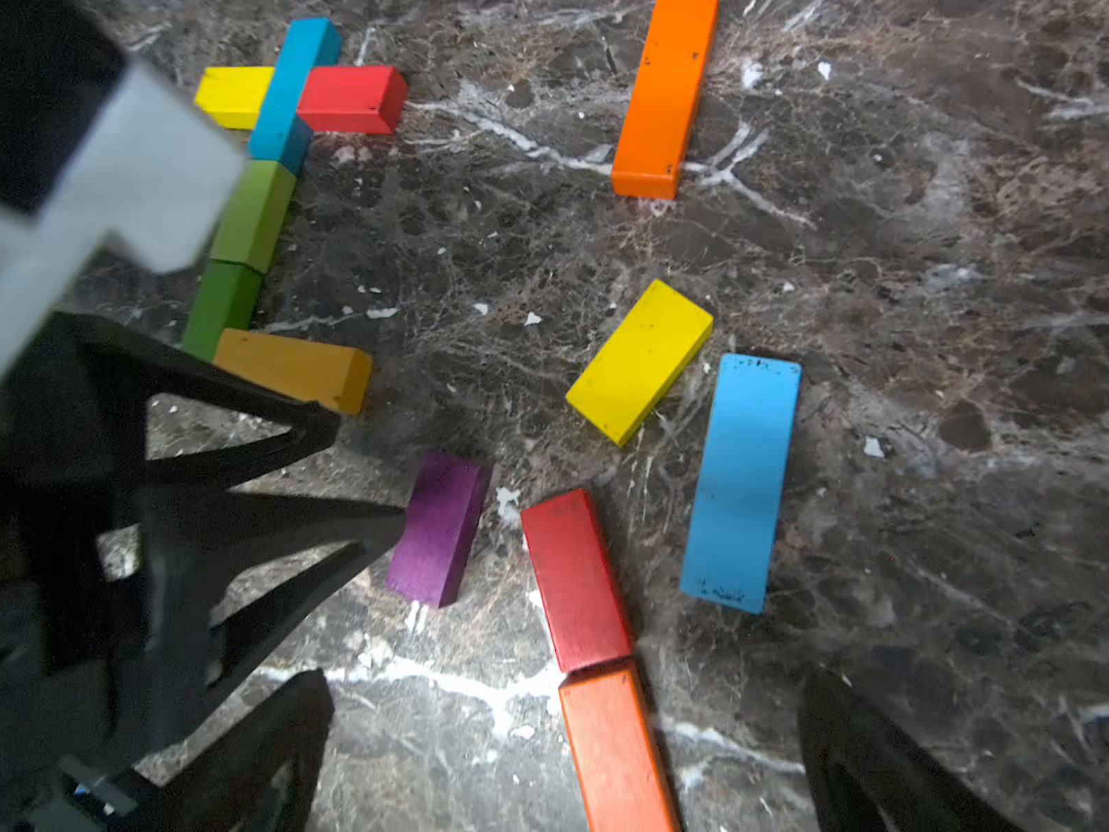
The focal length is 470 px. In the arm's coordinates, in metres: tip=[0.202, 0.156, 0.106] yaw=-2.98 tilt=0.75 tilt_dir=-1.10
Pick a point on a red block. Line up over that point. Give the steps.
Red block: pixel (572, 576)
Going straight down, the gripper lands at: (620, 630)
Offset right in the image ≈ -0.018 m
Offset up in the image ≈ 0.018 m
Image right, in the arm's axes = (cos(yaw), sin(yaw)) = (cos(-2.98), sin(-2.98)) = (-0.987, -0.161)
Image up, in the arm's axes = (-sin(yaw), cos(yaw)) = (0.161, -0.987)
Move = offset right * image right + offset up * image up = -0.018 * (-0.987, -0.161) + 0.018 * (0.161, -0.987) = (0.021, -0.015) m
New position = tip + move = (0.202, 0.156) + (0.021, -0.015) = (0.223, 0.141) m
Distance to move = sqrt(0.021^2 + (-0.015)^2) = 0.026 m
Lined up before the move (within 0.02 m)? 0.026 >= 0.02, so no
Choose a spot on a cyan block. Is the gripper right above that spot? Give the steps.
Cyan block: pixel (739, 482)
Going straight down, the gripper lands at: (620, 630)
Offset right in the image ≈ 0.045 m
Offset up in the image ≈ 0.050 m
Image right, in the arm's axes = (cos(yaw), sin(yaw)) = (cos(-2.98), sin(-2.98)) = (-0.987, -0.161)
Image up, in the arm's axes = (-sin(yaw), cos(yaw)) = (0.161, -0.987)
Move = offset right * image right + offset up * image up = 0.045 * (-0.987, -0.161) + 0.050 * (0.161, -0.987) = (-0.036, -0.057) m
New position = tip + move = (0.202, 0.156) + (-0.036, -0.057) = (0.166, 0.099) m
Distance to move = sqrt((-0.036)^2 + (-0.057)^2) = 0.067 m
Lined up (within 0.02 m)? 0.067 >= 0.02, so no
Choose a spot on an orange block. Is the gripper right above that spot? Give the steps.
Orange block: pixel (617, 749)
Going straight down, the gripper lands at: (620, 630)
Offset right in the image ≈ -0.003 m
Offset up in the image ≈ -0.037 m
Image right, in the arm's axes = (cos(yaw), sin(yaw)) = (cos(-2.98), sin(-2.98)) = (-0.987, -0.161)
Image up, in the arm's axes = (-sin(yaw), cos(yaw)) = (0.161, -0.987)
Move = offset right * image right + offset up * image up = -0.003 * (-0.987, -0.161) + (-0.037) * (0.161, -0.987) = (-0.003, 0.037) m
New position = tip + move = (0.202, 0.156) + (-0.003, 0.037) = (0.199, 0.193) m
Distance to move = sqrt((-0.003)^2 + 0.037^2) = 0.037 m
Lined up (within 0.02 m)? 0.037 >= 0.02, so no
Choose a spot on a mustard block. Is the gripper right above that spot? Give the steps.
Mustard block: pixel (297, 367)
Going straight down, the gripper lands at: (620, 630)
Offset right in the image ≈ -0.161 m
Offset up in the image ≈ 0.111 m
Image right, in the arm's axes = (cos(yaw), sin(yaw)) = (cos(-2.98), sin(-2.98)) = (-0.987, -0.161)
Image up, in the arm's axes = (-sin(yaw), cos(yaw)) = (0.161, -0.987)
Move = offset right * image right + offset up * image up = -0.161 * (-0.987, -0.161) + 0.111 * (0.161, -0.987) = (0.177, -0.084) m
New position = tip + move = (0.202, 0.156) + (0.177, -0.084) = (0.379, 0.072) m
Distance to move = sqrt(0.177^2 + (-0.084)^2) = 0.196 m
Lined up (within 0.02 m)? 0.196 >= 0.02, so no
